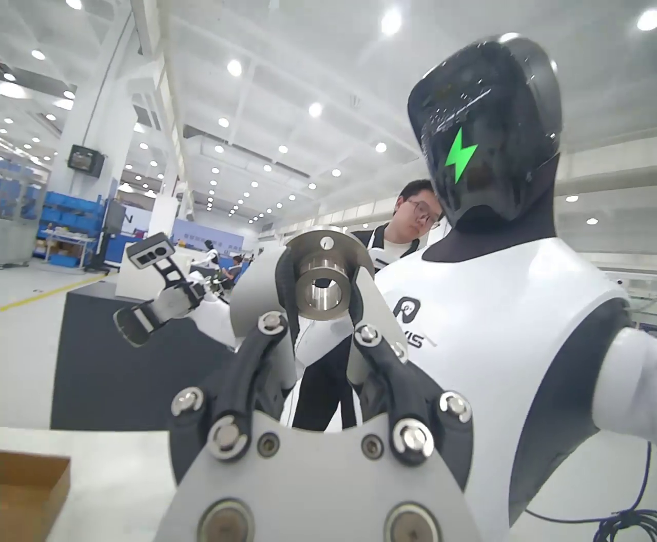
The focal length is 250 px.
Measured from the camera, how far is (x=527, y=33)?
2.70 m

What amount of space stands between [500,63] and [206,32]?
5419 mm

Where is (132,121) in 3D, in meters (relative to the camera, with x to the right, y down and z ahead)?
(-3.394, -2.762, 4.190)

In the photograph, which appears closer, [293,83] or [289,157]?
[293,83]

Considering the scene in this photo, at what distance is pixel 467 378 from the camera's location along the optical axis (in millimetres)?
209

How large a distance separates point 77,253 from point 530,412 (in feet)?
24.05

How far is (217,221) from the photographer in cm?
750.9

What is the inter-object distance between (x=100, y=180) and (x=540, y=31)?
692.5 cm

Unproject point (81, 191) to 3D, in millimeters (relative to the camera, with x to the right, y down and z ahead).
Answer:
(-4142, -1445, 3983)

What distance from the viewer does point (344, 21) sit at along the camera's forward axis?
319.1 cm

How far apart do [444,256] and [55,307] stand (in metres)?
4.54

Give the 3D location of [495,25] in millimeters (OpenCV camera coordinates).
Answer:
(2204, -3139, 2734)

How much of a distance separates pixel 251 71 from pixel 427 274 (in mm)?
5594

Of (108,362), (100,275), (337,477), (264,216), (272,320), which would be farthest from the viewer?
(264,216)

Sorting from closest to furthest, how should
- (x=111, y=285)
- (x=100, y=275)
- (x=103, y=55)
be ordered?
(x=111, y=285)
(x=103, y=55)
(x=100, y=275)

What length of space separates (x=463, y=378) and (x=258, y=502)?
0.22 m

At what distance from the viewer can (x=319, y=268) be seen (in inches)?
4.82

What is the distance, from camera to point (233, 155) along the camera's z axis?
6871 mm

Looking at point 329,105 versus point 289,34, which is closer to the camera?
point 289,34

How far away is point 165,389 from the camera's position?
43.58 inches

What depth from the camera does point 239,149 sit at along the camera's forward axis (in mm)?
6809

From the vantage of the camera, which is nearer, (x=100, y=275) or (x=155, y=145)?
(x=100, y=275)

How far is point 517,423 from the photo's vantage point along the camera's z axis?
7.46 inches
